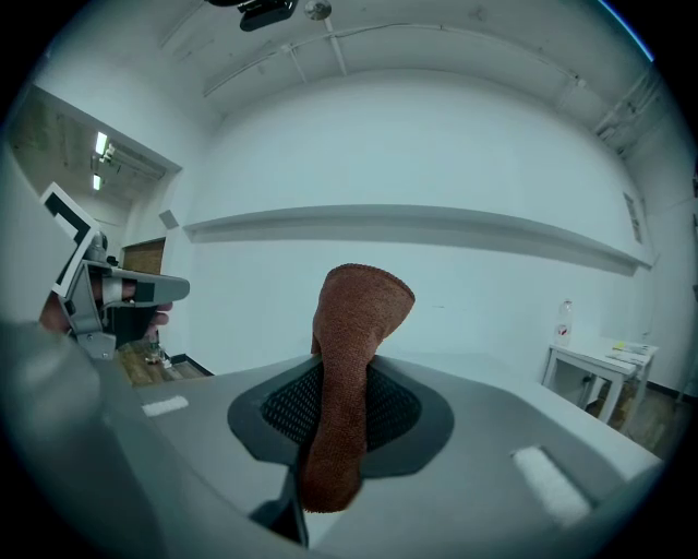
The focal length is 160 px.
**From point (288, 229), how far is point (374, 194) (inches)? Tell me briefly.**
The distance separating point (288, 229) and point (374, 194) is roughly 23.4 inches.

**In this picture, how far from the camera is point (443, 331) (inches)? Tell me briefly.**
In camera coordinates, point (443, 331) has a depth of 30.5 inches.

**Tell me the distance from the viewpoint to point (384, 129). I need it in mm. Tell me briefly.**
Along the camera's viewing axis, point (384, 129) is 793 millimeters out.

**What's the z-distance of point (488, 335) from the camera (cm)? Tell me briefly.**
Point (488, 335) appears at a camera distance of 70.9 centimeters.

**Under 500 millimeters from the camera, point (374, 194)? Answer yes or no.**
No

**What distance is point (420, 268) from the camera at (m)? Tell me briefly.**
Point (420, 268) lies at roughly 0.826 meters from the camera.

